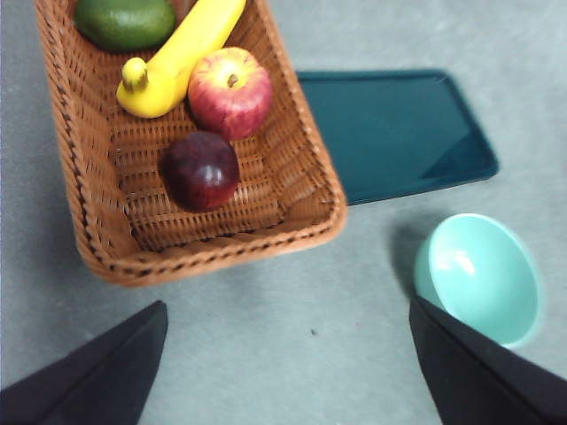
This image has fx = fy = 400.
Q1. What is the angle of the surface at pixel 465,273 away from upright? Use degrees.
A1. 89

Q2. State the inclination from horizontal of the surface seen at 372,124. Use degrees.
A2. 1

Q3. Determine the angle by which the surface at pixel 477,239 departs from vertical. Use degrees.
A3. 1

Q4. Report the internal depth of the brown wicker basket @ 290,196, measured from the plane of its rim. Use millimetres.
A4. 54

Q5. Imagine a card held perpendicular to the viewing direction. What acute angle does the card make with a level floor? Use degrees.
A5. 30

